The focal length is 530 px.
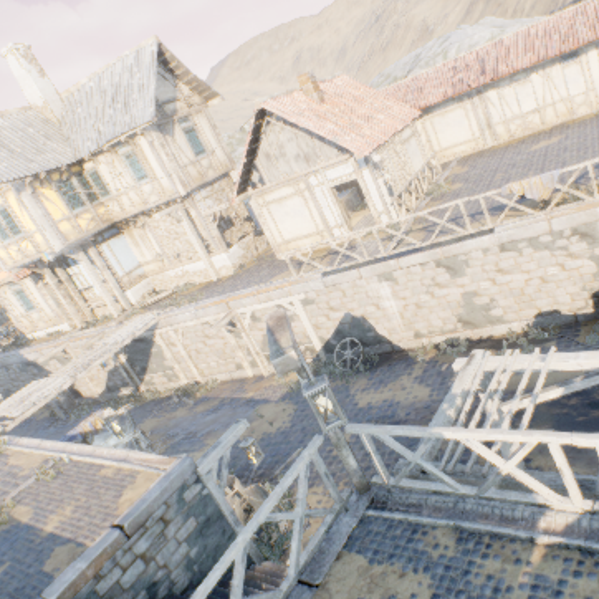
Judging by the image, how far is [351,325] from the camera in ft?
60.4

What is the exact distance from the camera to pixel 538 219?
13747 mm

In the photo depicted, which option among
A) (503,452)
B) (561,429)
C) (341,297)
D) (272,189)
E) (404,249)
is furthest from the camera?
(272,189)

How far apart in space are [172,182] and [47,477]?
13313 millimetres

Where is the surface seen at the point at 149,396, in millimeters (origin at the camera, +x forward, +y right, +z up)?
(24362, -6358, -4214)

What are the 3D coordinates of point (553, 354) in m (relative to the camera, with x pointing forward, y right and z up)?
(8.73, 4.44, -0.97)

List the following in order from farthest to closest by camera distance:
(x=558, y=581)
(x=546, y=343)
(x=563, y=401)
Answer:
(x=546, y=343) → (x=563, y=401) → (x=558, y=581)

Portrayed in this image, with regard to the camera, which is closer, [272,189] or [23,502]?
[23,502]

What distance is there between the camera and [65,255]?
24195mm

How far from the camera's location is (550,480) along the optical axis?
21.3ft

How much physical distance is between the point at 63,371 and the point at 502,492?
1808 centimetres

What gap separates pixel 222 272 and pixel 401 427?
744 inches

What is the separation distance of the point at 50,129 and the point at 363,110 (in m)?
14.0

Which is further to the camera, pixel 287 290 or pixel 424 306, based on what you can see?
pixel 287 290

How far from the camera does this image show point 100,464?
12674 mm

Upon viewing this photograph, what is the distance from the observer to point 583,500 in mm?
5468

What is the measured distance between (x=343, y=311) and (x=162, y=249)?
11226 mm

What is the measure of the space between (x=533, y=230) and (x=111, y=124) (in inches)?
690

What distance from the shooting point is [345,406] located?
16.4 meters

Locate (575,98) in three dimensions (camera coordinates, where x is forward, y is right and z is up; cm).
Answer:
(2260, 1264, 922)

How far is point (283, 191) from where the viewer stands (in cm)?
2122

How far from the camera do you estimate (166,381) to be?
80.4ft
